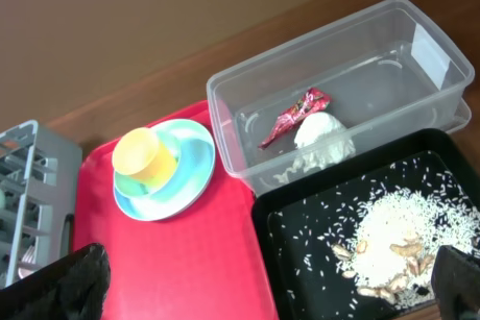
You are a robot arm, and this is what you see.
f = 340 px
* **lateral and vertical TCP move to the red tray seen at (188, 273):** Left: 113 mm, down: 288 mm
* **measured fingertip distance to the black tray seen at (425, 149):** 411 mm
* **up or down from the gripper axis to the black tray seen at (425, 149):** Down
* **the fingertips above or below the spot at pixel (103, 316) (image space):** Above
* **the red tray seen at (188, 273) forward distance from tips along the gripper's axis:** 267 mm
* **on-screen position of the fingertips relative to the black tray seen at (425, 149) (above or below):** Below
